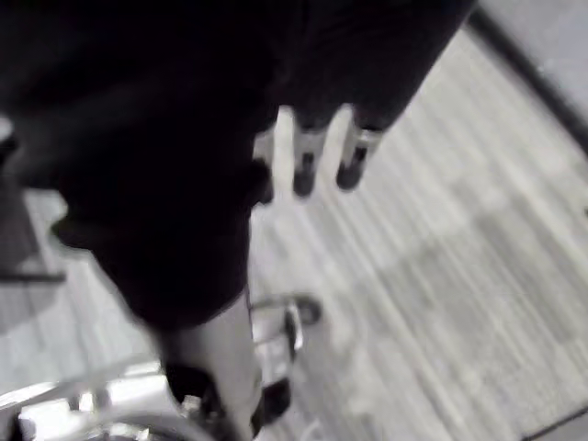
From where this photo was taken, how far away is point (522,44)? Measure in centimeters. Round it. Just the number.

53

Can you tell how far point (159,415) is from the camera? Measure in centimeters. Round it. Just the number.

19

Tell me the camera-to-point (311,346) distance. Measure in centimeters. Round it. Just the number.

59

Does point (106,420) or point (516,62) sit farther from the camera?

point (516,62)

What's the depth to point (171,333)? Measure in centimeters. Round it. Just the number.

10

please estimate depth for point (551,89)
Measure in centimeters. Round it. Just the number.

53

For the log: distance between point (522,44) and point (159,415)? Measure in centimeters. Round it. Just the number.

81

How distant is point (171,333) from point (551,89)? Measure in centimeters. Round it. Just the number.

76

